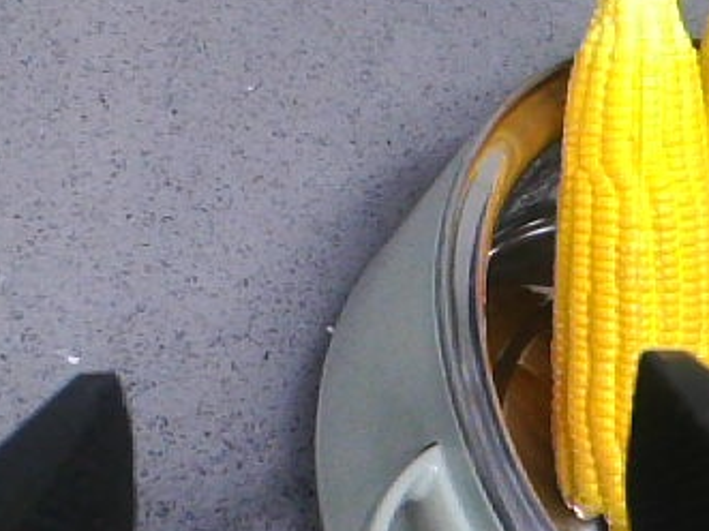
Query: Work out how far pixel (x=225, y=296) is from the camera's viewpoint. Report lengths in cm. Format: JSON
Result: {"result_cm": 41.4}
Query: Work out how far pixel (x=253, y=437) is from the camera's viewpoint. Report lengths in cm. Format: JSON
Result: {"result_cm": 39.0}
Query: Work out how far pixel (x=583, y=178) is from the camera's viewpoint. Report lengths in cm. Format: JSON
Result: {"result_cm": 31.7}
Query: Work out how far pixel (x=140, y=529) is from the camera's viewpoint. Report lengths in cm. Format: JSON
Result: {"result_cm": 36.3}
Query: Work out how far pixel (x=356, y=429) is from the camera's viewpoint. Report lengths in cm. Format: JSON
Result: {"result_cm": 31.8}
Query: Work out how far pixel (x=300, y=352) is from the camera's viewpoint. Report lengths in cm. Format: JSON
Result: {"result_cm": 41.3}
